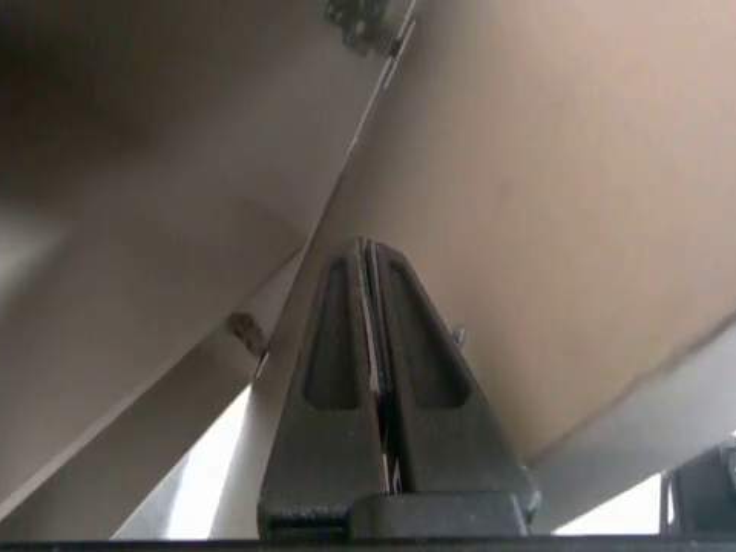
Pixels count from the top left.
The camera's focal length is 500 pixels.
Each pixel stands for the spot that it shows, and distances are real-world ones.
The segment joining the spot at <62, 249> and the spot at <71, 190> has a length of 8.2 centimeters.
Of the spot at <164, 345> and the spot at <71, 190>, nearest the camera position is the spot at <164, 345>.
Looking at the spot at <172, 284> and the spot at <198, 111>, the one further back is the spot at <198, 111>.
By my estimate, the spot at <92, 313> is 39.3 centimeters from the camera.
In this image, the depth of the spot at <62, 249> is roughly 42.3 centimeters.
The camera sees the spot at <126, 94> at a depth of 55.0 centimeters.
